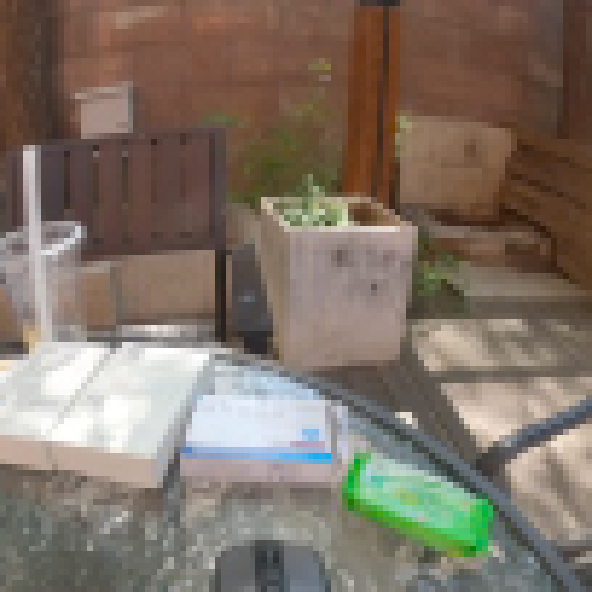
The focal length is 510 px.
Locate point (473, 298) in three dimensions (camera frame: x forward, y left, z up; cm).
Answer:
(241.9, -86.8, 2.0)

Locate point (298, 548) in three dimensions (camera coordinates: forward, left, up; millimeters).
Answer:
(241, -2, -130)

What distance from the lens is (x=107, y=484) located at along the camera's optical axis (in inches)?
11.49

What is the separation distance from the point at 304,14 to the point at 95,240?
2.585 m

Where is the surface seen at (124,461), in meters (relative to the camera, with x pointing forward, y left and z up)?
(0.288, 0.106, -0.097)

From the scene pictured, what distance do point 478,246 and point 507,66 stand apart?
1.534 meters

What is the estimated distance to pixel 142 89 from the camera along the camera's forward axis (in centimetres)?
289.6

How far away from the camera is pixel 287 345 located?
167.5cm

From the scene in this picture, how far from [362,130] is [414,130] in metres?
1.291

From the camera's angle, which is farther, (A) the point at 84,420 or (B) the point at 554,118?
(B) the point at 554,118

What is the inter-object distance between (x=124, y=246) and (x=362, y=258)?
2.618 feet

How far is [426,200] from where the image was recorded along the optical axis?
3346 mm

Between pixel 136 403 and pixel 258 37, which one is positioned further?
pixel 258 37

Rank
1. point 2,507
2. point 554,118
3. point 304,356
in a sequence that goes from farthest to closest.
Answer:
point 554,118
point 304,356
point 2,507

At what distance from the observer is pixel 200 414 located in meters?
0.333

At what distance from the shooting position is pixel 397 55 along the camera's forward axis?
187.8 centimetres

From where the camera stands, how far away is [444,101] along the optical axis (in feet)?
10.591

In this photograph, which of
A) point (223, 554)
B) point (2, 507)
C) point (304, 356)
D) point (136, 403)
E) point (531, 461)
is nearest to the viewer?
point (223, 554)

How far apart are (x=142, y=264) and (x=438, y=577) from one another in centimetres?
202.6

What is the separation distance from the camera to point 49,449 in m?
0.294

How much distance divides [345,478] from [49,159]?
96.0 cm

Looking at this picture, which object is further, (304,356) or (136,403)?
(304,356)

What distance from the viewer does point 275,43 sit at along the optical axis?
2.944 metres
